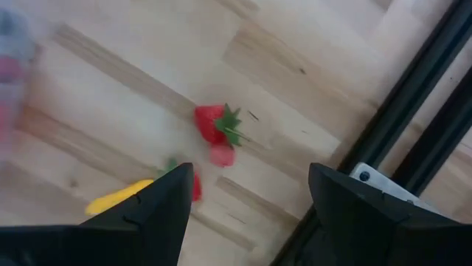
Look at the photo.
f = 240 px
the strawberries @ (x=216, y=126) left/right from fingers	Left 2.7 centimeters.
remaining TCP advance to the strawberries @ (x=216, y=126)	9.6 centimeters.
